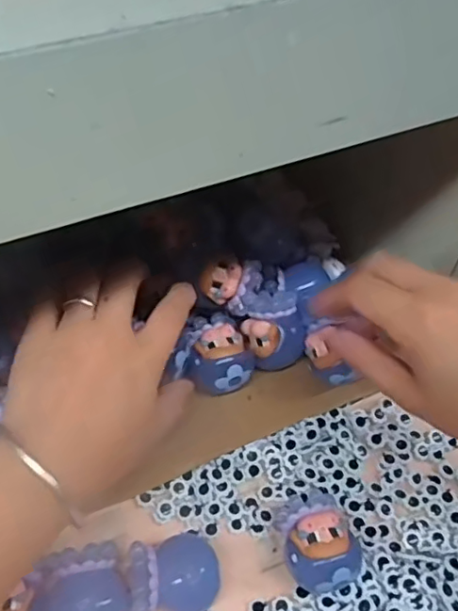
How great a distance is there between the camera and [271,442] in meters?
0.38

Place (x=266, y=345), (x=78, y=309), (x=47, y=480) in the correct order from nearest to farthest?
(x=47, y=480), (x=78, y=309), (x=266, y=345)

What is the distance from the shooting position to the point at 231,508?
0.35 metres

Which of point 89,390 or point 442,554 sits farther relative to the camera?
point 442,554

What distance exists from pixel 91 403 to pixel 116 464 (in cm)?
3.1

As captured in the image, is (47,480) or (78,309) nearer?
(47,480)

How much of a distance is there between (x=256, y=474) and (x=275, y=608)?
0.08 meters

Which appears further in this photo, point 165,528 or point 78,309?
point 165,528

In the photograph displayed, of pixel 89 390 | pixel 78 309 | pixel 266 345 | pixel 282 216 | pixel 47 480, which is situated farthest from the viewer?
pixel 282 216

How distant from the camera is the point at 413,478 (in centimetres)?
36.8

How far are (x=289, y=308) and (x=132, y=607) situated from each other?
0.20 m

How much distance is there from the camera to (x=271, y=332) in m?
0.38

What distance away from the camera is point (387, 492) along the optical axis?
0.36m

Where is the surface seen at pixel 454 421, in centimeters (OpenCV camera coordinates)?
(10.2, 5.3, 26.7)

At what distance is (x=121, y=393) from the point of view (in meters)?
0.28

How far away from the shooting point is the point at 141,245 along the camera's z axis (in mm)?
409

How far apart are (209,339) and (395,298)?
137 mm

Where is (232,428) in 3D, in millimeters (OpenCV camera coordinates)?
(2, 87, 403)

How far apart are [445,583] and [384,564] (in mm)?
32

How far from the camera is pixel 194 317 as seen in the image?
390mm

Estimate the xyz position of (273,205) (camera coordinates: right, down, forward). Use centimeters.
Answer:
(3.6, -8.0, 47.7)

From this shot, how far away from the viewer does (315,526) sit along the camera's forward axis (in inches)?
12.28

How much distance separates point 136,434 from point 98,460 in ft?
0.08
